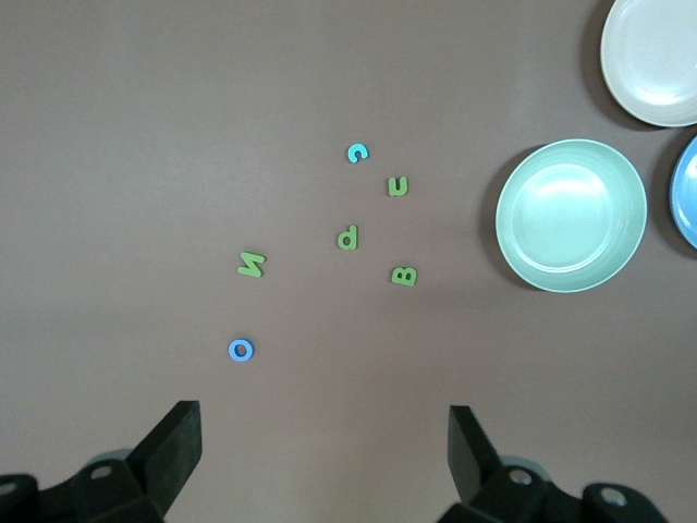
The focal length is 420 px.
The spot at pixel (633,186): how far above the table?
21 mm.

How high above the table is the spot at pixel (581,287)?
20 mm.

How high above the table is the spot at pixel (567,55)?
0 mm.

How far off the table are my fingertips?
414 mm.

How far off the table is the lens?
567 mm.

